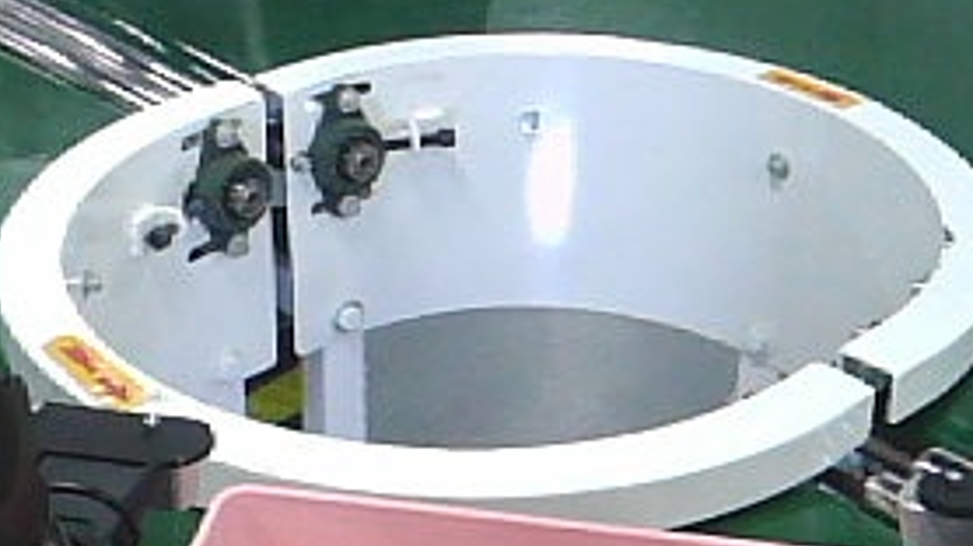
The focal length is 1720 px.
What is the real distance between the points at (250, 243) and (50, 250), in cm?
26.5
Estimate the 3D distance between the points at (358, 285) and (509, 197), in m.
0.141
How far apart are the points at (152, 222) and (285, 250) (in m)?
0.170
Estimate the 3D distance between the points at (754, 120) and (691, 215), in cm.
10.5
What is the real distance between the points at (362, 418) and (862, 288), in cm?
43.4
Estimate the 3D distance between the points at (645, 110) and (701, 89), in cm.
5.0
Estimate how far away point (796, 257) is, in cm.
129.6
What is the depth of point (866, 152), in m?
1.211
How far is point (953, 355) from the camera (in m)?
0.953
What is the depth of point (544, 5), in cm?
157.2
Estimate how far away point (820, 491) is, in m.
0.887
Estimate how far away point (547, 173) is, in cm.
138.5
